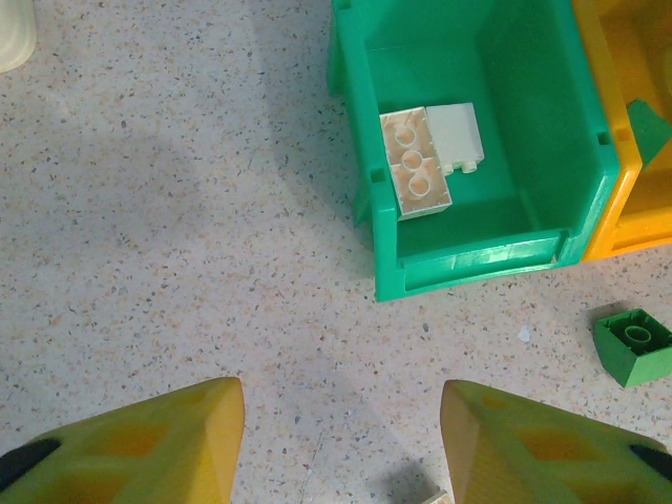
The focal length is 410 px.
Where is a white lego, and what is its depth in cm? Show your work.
Pixel: (454, 126)
Edges: (448, 105), (463, 171)
Apparent size = √((463 − 448)² + (171 − 105)²) = 68 px
True size ≈ 4.2 cm
Depth = focal length × true size ÷ apparent size = 410 × 4.2 ÷ 68 = 25.3 cm
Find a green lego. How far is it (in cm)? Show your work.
Pixel: (633, 343)
Edges: (625, 312), (646, 381)
Apparent size = √((646 − 625)² + (381 − 312)²) = 72 px
True size ≈ 4.1 cm
Depth = focal length × true size ÷ apparent size = 410 × 4.1 ÷ 72 = 23.3 cm
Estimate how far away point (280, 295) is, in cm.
25.1
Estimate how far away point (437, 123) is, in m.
0.26
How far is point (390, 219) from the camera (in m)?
0.19
